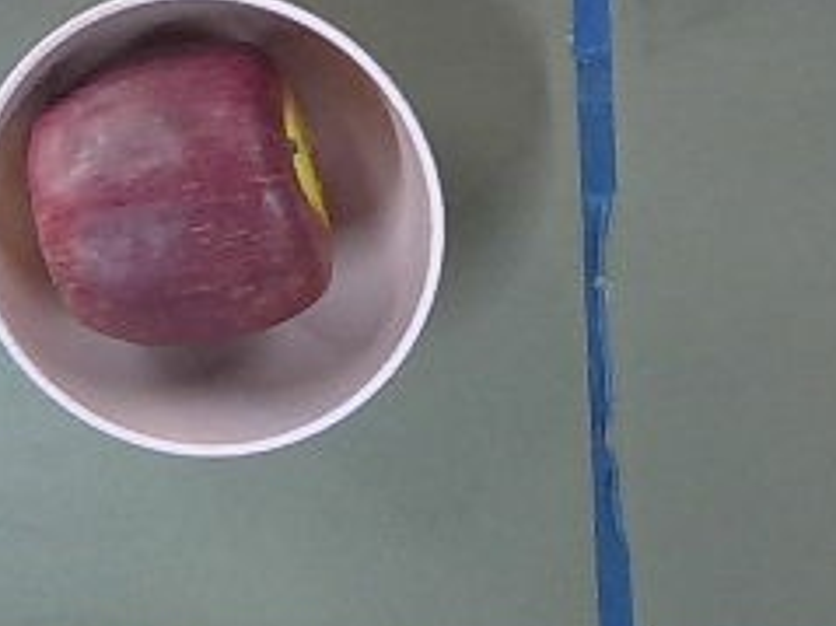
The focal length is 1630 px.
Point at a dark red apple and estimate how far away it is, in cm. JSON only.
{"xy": [173, 166], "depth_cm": 38.7}
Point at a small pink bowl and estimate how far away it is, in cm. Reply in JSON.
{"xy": [250, 393], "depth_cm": 43.0}
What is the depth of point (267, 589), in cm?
47.5
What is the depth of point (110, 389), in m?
0.421
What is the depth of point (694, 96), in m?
0.441
